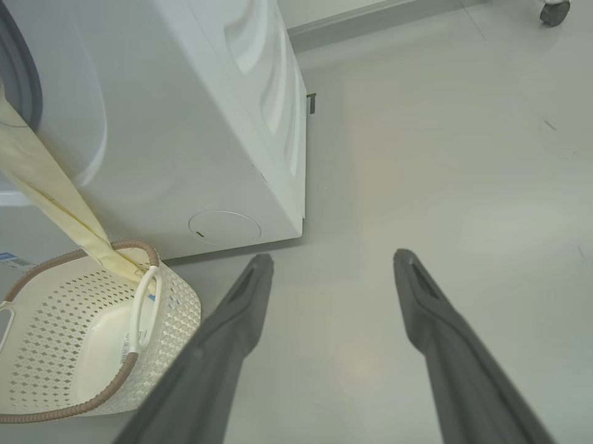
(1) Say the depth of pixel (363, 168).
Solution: around 580 mm
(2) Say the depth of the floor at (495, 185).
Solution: around 469 mm
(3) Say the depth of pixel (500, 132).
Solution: around 521 mm
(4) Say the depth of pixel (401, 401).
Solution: around 365 mm
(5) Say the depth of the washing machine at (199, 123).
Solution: around 328 mm
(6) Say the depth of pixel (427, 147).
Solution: around 557 mm
